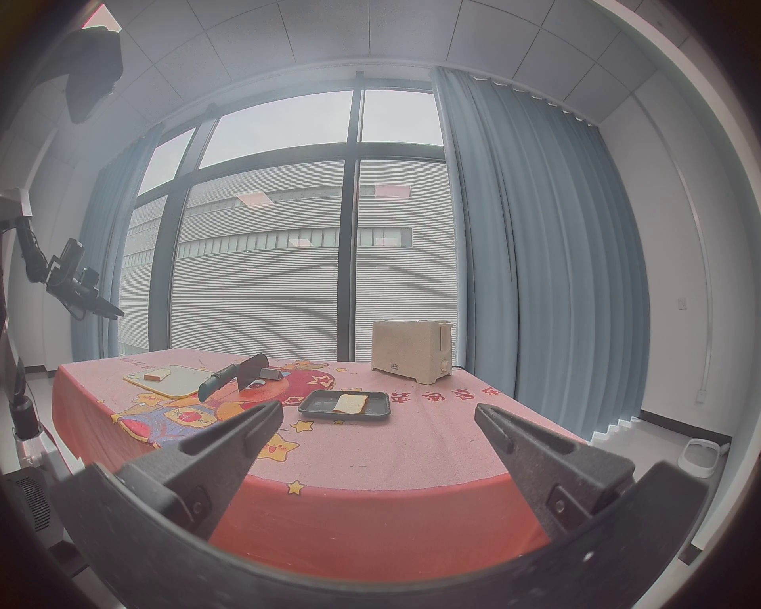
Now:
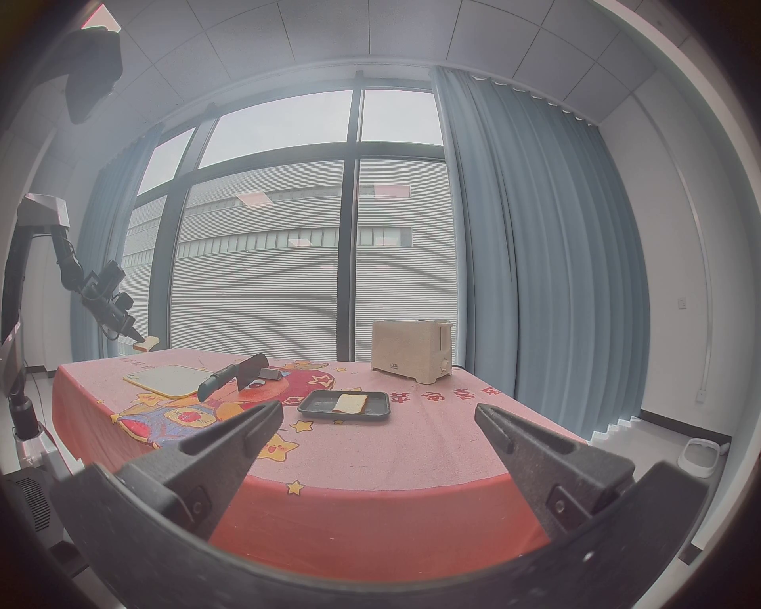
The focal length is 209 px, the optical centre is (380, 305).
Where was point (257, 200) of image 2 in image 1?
[257, 200]
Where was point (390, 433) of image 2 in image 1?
[390, 433]
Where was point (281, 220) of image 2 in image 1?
[282, 220]
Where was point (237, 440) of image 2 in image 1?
on the gripper
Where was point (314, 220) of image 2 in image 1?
[315, 220]
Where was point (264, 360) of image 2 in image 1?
[264, 360]
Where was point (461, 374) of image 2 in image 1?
[461, 375]
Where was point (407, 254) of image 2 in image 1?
[407, 254]
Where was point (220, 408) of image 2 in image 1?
[221, 408]
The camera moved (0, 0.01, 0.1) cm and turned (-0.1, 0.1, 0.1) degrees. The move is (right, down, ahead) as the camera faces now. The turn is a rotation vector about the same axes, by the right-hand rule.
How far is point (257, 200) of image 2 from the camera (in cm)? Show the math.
In image 1: (257, 200)
Lens distortion: too large to triangulate
Depth: about 115.1 cm
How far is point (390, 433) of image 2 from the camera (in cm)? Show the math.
In image 1: (390, 433)
Lens distortion: too large to triangulate
Depth: about 28.8 cm
